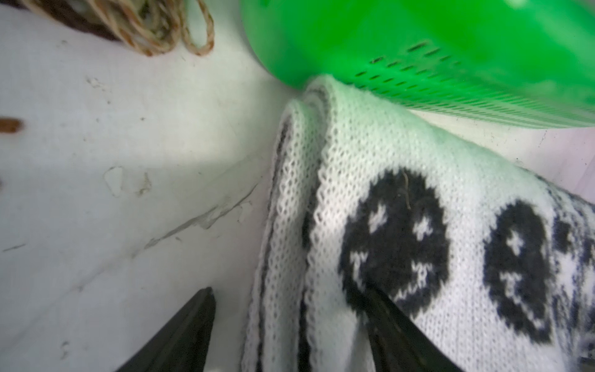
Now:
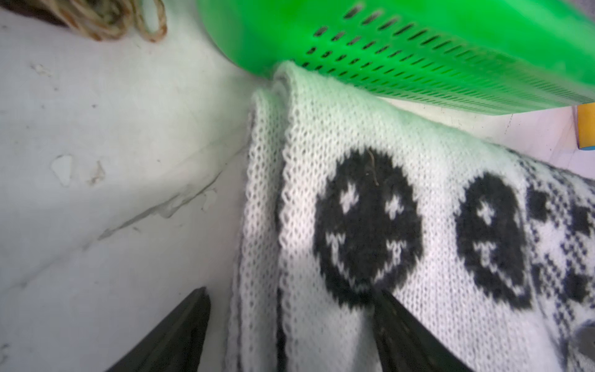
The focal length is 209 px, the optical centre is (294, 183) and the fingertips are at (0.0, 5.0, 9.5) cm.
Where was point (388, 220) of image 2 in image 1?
[415, 242]
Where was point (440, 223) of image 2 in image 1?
[468, 249]
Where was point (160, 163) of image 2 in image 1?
[200, 175]
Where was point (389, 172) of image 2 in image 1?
[421, 193]
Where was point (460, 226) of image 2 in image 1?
[489, 254]
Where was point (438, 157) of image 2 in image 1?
[472, 179]
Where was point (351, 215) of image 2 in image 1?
[377, 235]
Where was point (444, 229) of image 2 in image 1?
[472, 255]
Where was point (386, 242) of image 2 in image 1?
[411, 263]
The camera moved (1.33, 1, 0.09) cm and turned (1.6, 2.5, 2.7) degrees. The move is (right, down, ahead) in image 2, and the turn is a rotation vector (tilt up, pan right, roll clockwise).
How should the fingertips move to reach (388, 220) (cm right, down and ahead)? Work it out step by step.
Match in image 1: (415, 242)
Lens distortion: small
Without the rotation = (415, 242) rotated by (-1.6, -2.5, -2.7) degrees = (407, 241)
Parallax in y = 241 − 220 = 21 px
Pixels from centre = 241 − 183 = 58 px
Depth = (focal length × move down − pixels from centre × move ahead) / parallax = (209 × 1 − 58 × 0.09) / 21 = (209 − 5.22) / 21 = 203.78 / 21 = 9.7 cm
Right of the camera = (x − centre x) × depth / focal length = (388 − 294) × 9.7 / 209 = 4.4 cm
Down from the camera = (y − centre y) × depth / focal length = (220 − 183) × 9.7 / 209 = 1.7 cm
From the fingertips = (right, down, depth) − fingertips = (4.4, 1.7, 9.7) − (0.0, 5.0, 9.5) = (4.4, -3.3, 0.2) cm
Would the fingertips close on that exact spot? no
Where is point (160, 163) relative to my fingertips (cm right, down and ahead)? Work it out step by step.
Match in image 1: (200, 175)
Lens distortion: small
Without the rotation = (200, 175) rotated by (-1.6, -2.5, -2.7) degrees = (189, 185)
Parallax in x = 189 − 160 = 29 px
Pixels from centre = 189 − 294 = -105 px
Depth = (focal length × move right − pixels from centre × move ahead) / parallax = (209 × 1.33 − (-105) × 0.09) / 29 = (277.97 − (-9.45)) / 29 = 287.42 / 29 = 9.9 cm
Right of the camera = (x − centre x) × depth / focal length = (160 − 294) × 9.9 / 209 = -6.3 cm
Down from the camera = (y − centre y) × depth / focal length = (163 − 183) × 9.9 / 209 = -0.9 cm
From the fingertips = (right, down, depth) − fingertips = (-6.3, -0.9, 9.9) − (0.0, 5.0, 9.5) = (-6.3, -5.9, 0.4) cm
Would the fingertips close on that exact spot? no
